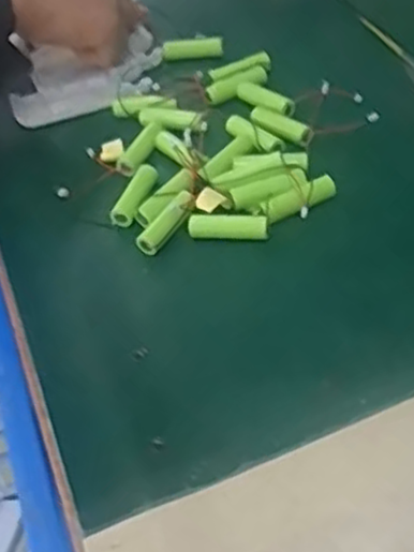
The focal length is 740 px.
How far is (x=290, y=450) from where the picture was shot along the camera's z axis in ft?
1.132

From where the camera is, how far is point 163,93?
57.9 centimetres

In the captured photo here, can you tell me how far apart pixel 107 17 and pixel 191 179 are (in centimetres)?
19.0

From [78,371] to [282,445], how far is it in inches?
4.93

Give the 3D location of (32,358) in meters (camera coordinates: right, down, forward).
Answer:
(-0.096, 0.047, 0.423)

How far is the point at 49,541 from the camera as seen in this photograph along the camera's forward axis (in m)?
0.378

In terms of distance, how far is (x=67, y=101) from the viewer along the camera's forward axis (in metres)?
0.626

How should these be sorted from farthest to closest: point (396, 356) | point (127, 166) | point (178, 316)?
point (127, 166) > point (178, 316) > point (396, 356)

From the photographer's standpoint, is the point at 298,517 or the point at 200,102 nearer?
the point at 298,517

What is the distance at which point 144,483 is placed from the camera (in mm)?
344

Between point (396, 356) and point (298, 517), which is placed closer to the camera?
point (298, 517)

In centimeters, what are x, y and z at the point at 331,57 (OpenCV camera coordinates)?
(10.4, -17.9, 62.4)

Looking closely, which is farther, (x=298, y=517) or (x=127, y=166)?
(x=127, y=166)

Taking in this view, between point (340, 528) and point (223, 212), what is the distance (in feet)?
0.725

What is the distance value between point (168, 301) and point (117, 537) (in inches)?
5.82

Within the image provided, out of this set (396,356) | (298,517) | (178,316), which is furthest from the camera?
(178,316)

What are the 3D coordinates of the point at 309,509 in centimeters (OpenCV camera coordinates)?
(4.5, 10.3, 31.9)

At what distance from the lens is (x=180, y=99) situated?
22.66 inches

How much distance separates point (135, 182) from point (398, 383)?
0.230 m

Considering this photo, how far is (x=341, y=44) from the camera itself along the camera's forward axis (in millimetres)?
638

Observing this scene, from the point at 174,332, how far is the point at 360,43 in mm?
347

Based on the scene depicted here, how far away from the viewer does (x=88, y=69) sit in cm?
65.2

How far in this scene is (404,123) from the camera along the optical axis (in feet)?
1.711
